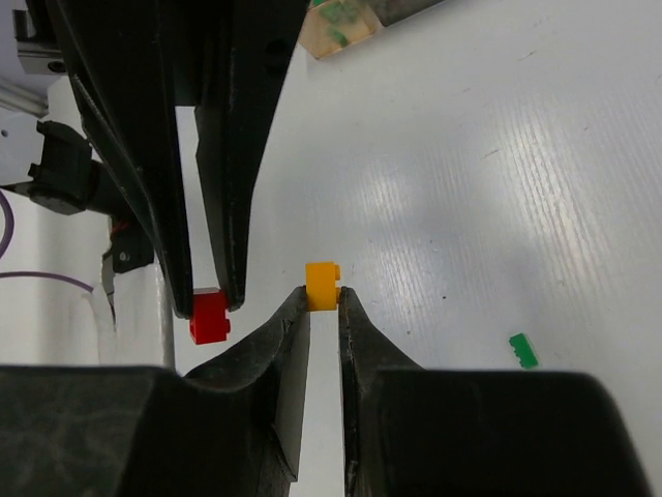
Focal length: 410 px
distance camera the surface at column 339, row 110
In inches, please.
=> 16.2 in
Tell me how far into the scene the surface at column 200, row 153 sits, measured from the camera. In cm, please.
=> 13.7 cm
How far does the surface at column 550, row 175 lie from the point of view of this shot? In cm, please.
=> 30.5 cm
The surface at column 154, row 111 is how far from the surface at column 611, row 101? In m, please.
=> 0.322 m
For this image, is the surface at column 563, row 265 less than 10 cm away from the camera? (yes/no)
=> no
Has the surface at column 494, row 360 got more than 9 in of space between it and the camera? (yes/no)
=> yes
